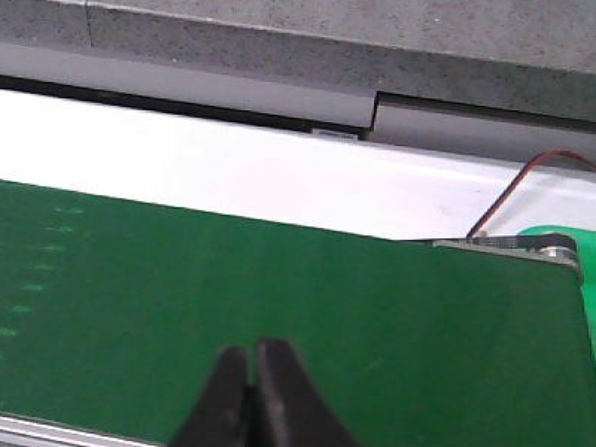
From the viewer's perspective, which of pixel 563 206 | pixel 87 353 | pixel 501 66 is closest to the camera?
pixel 87 353

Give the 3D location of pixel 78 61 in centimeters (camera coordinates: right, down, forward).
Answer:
(-18.2, -13.4, 59.4)

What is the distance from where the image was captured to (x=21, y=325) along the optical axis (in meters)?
0.35

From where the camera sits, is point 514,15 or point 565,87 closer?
point 565,87

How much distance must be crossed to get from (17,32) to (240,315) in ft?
1.11

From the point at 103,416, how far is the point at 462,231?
30.4cm

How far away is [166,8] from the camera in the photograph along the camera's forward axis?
0.55 meters

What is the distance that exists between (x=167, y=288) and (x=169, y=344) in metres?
0.04

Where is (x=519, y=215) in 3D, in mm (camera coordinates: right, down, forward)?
(161, -6, 551)

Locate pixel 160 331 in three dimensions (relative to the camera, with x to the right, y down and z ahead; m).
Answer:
(-0.067, 0.053, 0.356)

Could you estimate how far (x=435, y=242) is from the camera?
42.4 cm

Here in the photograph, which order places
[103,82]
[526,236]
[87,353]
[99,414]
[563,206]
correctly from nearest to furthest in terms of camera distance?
1. [99,414]
2. [87,353]
3. [526,236]
4. [563,206]
5. [103,82]

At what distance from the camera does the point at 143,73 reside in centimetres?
59.4

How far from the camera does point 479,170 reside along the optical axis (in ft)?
1.92

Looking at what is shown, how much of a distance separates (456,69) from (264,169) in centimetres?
15.9

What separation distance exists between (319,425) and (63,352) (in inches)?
11.06

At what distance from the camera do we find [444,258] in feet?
1.34

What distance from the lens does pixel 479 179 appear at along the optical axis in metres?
0.58

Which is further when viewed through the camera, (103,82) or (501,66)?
(103,82)

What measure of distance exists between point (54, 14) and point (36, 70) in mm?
75

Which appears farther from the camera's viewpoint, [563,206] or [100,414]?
[563,206]

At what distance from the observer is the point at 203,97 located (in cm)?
60.4

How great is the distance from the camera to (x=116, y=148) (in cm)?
57.1
